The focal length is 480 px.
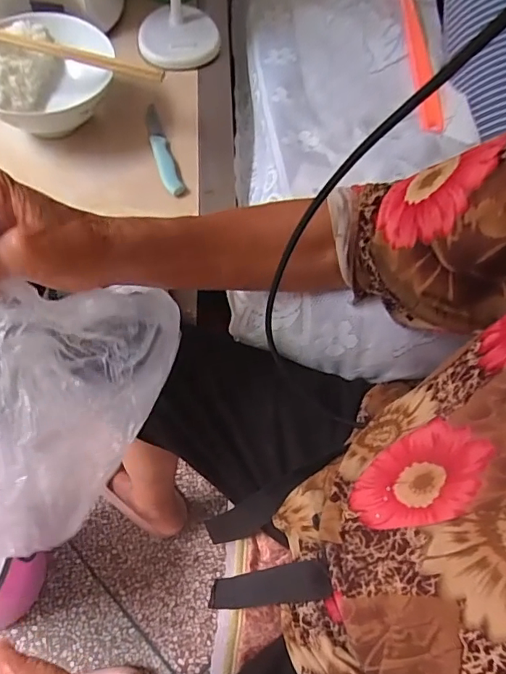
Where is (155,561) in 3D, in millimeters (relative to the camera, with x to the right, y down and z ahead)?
(-176, 406, 784)

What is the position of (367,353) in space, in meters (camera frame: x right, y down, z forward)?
(0.110, 0.022, 0.494)

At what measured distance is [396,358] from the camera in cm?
49.9

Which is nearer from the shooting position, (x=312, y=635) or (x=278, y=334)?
(x=312, y=635)

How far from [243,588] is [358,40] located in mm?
668

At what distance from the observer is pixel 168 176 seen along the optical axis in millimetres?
545

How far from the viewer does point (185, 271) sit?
0.372 m

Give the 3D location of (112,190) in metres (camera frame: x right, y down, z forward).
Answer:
(-0.153, -0.150, 0.535)

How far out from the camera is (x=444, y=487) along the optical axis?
11.05 inches

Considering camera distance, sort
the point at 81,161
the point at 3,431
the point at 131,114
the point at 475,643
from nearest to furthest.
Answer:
the point at 475,643, the point at 3,431, the point at 81,161, the point at 131,114

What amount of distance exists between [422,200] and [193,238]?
15.6cm

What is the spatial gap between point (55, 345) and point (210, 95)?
1.438ft

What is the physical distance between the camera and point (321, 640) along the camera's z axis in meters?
0.327

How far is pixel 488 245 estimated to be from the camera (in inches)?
12.85

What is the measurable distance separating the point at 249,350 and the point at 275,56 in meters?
0.384

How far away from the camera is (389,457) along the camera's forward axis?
0.321 m

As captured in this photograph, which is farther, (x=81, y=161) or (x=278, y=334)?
(x=81, y=161)

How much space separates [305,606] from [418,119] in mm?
541

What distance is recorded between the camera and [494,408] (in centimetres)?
26.9

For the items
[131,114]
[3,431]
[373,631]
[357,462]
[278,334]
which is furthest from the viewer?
[131,114]

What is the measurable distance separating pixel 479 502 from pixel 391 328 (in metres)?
0.249

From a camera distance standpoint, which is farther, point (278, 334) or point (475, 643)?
point (278, 334)

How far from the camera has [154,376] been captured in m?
0.391
